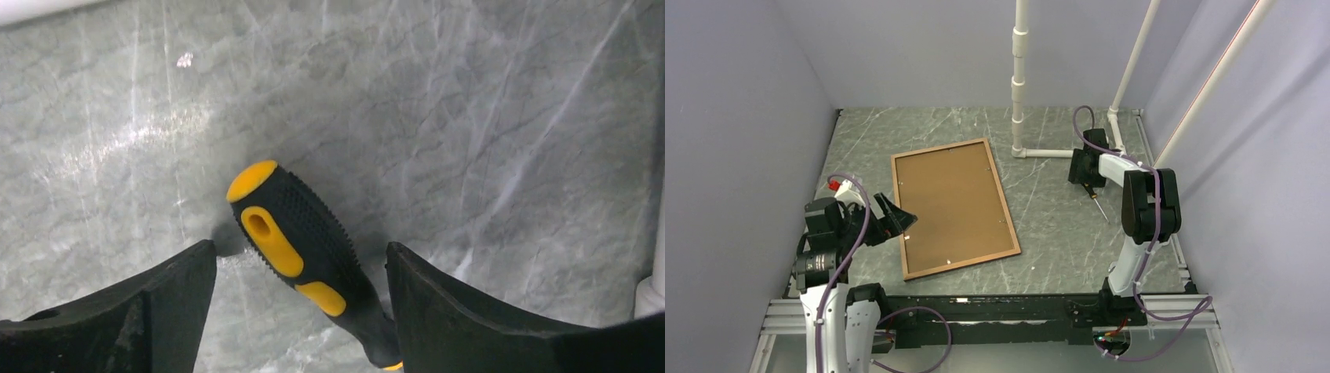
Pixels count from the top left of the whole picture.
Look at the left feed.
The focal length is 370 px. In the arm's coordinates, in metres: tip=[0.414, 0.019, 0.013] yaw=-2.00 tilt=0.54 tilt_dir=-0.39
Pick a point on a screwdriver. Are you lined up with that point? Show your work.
Screwdriver: pixel (287, 221)
Going straight down, the gripper lands at: (299, 248)
Error right in the picture: about -0.002 m
Error up in the picture: about 0.022 m
Picture right, in the arm's axes = (cos(yaw), sin(yaw)) = (cos(-2.00), sin(-2.00)) = (-0.416, -0.909)
Picture up, in the arm's axes = (-sin(yaw), cos(yaw)) = (0.909, -0.416)
Move = error right * picture right + error up * picture up = -0.002 * (-0.416, -0.909) + 0.022 * (0.909, -0.416) = (0.021, -0.007) m
Target = tip + move = (0.414, 0.019) + (0.021, -0.007) = (0.435, 0.012) m
Distance to move = sqrt(0.021^2 + (-0.007)^2) = 0.022 m
Lined up (within 0.02 m)? 0.022 >= 0.02, so no
